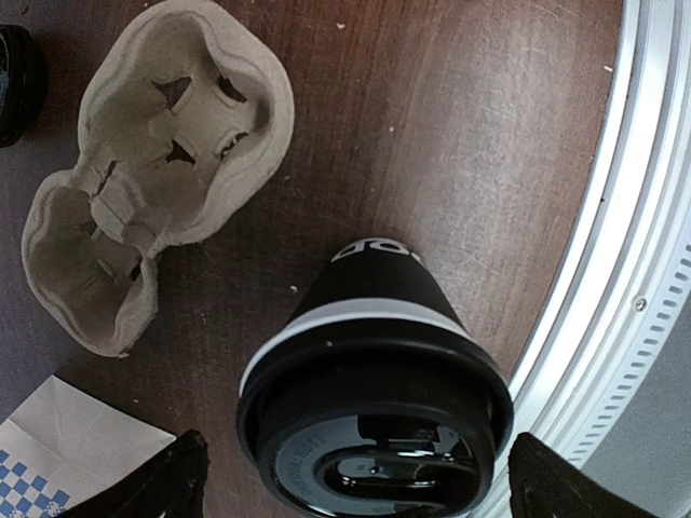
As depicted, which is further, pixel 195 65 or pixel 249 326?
pixel 249 326

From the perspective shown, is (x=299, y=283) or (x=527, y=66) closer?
(x=527, y=66)

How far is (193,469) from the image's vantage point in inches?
3.31

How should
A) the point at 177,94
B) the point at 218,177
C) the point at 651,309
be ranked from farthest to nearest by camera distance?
the point at 651,309 → the point at 177,94 → the point at 218,177

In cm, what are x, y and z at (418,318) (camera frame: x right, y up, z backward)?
(1.7, -1.3, -9.4)

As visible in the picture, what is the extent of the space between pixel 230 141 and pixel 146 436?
26.3 cm

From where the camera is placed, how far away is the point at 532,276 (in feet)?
0.667

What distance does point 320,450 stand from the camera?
0.290ft

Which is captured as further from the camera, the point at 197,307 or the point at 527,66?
the point at 197,307

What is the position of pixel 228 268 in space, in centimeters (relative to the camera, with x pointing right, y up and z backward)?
(-7.7, 0.1, -21.2)

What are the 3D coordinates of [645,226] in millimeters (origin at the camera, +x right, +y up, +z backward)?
(188, 28, -183)

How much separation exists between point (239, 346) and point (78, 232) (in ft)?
0.450

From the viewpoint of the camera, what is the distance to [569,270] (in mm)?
200

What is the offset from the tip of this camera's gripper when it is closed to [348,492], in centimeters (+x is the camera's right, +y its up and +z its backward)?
(-0.3, -1.6, -0.5)

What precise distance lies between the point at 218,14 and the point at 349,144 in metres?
0.092

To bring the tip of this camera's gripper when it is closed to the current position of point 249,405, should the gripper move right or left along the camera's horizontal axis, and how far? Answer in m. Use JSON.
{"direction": "left", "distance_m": 0.031}

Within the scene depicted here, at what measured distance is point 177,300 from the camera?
0.223 meters

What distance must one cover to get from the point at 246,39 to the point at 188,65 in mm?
60

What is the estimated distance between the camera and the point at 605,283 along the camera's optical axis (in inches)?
7.89

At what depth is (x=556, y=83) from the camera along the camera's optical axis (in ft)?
0.524

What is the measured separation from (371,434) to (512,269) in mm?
152

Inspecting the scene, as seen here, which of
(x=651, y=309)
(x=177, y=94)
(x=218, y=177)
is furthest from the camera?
(x=651, y=309)

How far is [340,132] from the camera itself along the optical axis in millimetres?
179

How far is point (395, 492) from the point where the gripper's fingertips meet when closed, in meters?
0.022

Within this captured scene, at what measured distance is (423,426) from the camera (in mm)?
86

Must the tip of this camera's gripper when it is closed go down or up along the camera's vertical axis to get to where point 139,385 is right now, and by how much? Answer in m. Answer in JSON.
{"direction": "down", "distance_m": 0.045}

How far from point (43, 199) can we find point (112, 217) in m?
0.059
